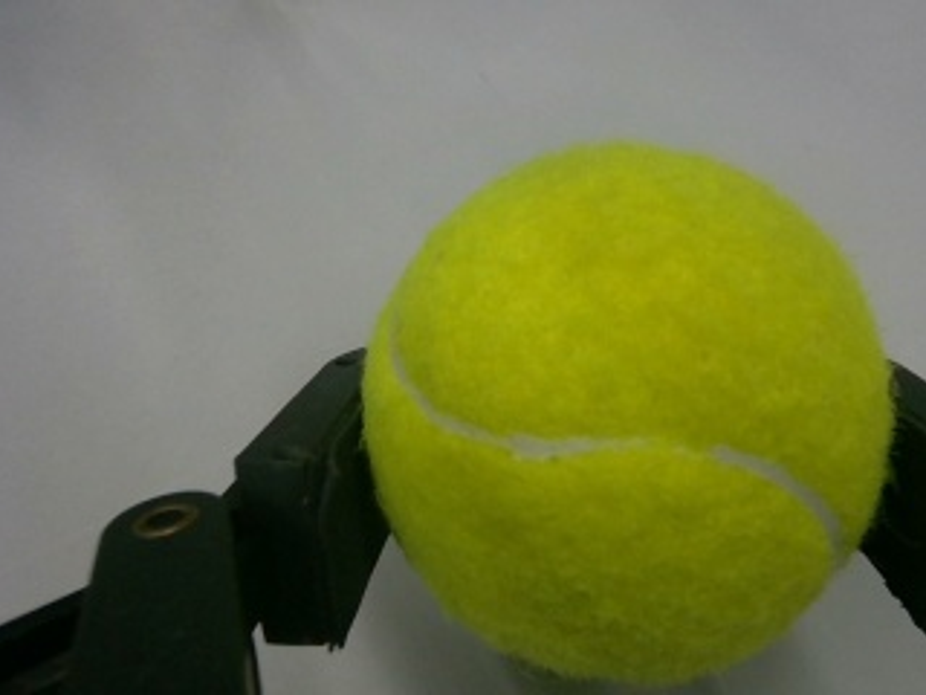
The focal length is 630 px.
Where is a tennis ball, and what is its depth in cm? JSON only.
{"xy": [629, 403], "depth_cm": 5.6}
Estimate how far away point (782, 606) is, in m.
0.062
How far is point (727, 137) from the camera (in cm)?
16.9
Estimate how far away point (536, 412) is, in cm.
5.7
